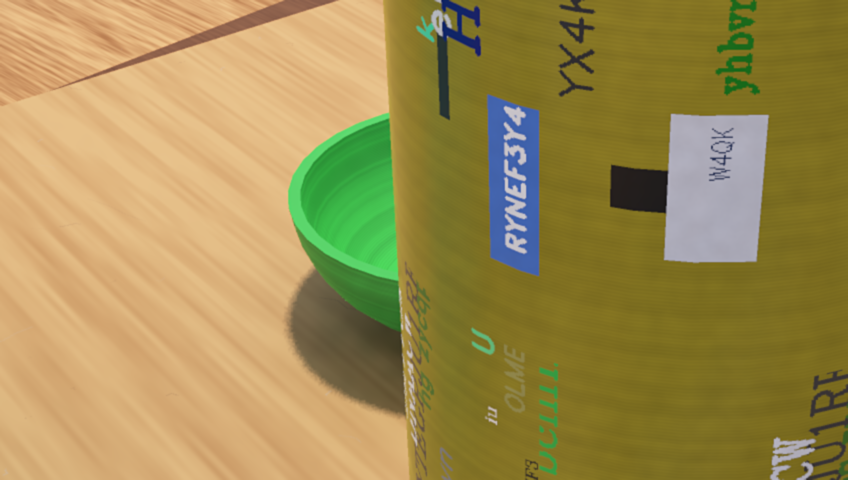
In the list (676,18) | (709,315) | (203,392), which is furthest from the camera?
(203,392)

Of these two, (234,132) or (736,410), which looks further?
(234,132)

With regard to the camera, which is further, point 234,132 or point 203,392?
point 234,132

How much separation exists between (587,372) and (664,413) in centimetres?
1.1

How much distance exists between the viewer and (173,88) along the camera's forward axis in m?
0.51

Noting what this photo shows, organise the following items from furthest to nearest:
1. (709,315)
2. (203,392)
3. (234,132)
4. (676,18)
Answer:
(234,132)
(203,392)
(709,315)
(676,18)

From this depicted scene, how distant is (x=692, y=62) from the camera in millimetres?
187

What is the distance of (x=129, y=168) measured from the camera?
18.39 inches

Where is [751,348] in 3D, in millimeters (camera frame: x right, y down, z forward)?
(42, 14, 207)

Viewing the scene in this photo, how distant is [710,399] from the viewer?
0.21m

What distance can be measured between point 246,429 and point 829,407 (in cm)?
17.5

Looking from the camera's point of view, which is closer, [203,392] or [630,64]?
[630,64]

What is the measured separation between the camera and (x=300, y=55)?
1.730ft

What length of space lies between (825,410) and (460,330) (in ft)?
0.17

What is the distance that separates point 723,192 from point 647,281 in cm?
1.6

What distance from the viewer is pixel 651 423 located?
0.21 m

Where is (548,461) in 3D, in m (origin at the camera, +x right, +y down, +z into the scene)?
(0.017, 0.031, 0.226)

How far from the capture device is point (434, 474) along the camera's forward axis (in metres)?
0.25

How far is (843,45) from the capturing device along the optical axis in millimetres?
186

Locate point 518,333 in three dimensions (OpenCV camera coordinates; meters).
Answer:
(0.013, 0.013, 0.217)

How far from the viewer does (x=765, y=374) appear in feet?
0.69

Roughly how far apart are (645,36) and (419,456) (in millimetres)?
94
